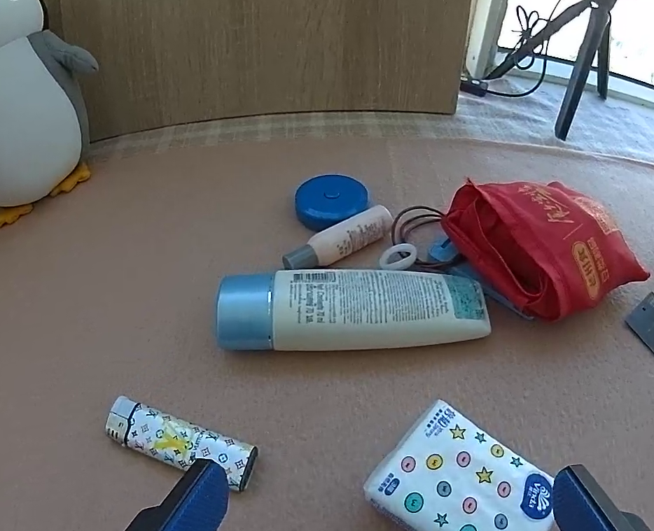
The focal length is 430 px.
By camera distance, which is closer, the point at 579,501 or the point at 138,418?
the point at 579,501

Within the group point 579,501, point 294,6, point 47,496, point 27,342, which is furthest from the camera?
point 294,6

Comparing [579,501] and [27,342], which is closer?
[579,501]

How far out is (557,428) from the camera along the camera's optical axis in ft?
0.618

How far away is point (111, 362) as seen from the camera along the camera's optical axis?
22.4cm

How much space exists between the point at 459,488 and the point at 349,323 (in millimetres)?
94

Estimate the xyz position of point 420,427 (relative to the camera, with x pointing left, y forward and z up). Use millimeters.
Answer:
(-38, 167, -67)

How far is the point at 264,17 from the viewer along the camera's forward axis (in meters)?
0.339

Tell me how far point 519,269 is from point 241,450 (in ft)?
0.562

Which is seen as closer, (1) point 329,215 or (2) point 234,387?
(2) point 234,387

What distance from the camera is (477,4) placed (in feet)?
1.351

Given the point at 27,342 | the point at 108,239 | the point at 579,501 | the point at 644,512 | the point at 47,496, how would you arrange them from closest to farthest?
the point at 579,501 → the point at 644,512 → the point at 47,496 → the point at 27,342 → the point at 108,239

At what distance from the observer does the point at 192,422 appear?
20.0 cm

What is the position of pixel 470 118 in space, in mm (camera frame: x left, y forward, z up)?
(-136, 398, 152)

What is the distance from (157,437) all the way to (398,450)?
114 mm

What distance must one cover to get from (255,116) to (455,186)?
20.4cm

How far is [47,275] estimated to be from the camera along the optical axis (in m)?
0.273

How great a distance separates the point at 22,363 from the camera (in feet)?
0.740

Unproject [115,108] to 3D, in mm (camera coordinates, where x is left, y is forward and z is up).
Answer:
(215, 378, 165)

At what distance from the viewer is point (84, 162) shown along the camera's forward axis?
1.170 ft

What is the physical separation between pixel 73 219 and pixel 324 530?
0.989 feet

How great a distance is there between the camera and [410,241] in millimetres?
279

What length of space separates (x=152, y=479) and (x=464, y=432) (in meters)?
0.151
